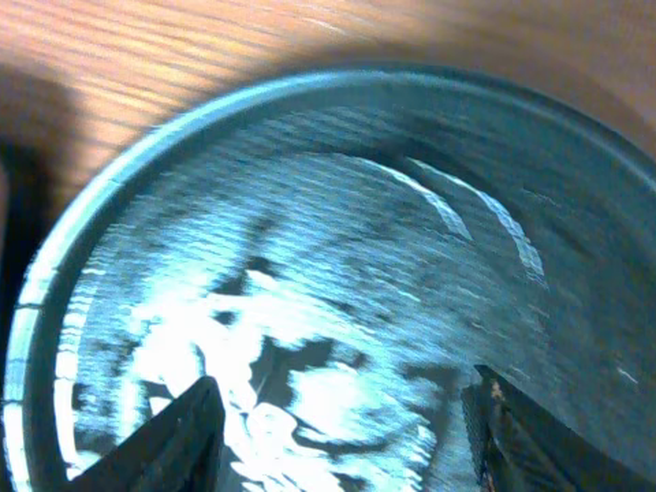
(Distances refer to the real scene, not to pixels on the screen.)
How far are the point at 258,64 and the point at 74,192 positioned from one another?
0.11 meters

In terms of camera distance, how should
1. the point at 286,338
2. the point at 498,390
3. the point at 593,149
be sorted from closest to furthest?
the point at 498,390 < the point at 593,149 < the point at 286,338

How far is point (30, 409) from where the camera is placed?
0.744 ft

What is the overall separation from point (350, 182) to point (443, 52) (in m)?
0.07

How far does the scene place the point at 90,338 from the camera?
0.751ft

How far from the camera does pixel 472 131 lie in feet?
0.64

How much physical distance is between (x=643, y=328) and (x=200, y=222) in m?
0.22

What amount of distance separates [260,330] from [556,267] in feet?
0.48

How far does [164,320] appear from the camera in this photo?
225 mm

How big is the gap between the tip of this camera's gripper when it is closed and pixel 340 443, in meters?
0.15

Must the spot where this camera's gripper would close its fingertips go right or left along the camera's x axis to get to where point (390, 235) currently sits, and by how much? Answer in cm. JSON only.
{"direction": "right", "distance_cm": 2.8}

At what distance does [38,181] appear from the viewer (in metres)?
0.22

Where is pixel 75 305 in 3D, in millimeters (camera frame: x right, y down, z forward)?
(-125, 29, 220)

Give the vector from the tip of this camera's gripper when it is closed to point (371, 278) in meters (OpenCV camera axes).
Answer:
(0.020, -0.019, 0.119)

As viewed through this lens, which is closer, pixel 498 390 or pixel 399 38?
pixel 498 390

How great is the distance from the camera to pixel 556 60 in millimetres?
192

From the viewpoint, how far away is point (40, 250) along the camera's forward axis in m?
0.20

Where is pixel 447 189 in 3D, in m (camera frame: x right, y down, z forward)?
(0.055, -0.026, 0.203)

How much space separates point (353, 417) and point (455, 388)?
0.05m

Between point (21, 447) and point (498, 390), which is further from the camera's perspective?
point (21, 447)

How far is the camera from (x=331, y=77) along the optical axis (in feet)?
0.61

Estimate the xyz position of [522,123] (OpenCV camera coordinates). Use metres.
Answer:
(0.083, -0.052, 0.187)

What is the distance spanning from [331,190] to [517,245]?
0.09m

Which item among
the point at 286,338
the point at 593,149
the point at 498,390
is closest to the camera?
the point at 498,390

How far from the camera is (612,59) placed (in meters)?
0.19

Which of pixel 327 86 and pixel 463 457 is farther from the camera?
pixel 463 457

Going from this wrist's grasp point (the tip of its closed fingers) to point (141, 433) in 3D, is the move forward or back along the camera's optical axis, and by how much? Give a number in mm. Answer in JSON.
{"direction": "back", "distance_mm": 26}
